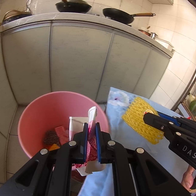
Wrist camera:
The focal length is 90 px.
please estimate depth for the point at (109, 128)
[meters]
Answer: ~0.215 m
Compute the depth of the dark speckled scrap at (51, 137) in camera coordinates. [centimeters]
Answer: ~28.0 cm
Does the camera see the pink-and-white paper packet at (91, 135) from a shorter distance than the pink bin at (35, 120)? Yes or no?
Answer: yes
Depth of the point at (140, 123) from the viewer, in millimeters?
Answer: ~129 mm
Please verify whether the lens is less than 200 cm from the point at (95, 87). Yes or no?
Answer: yes
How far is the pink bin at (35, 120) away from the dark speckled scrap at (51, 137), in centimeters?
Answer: ~9.7 cm
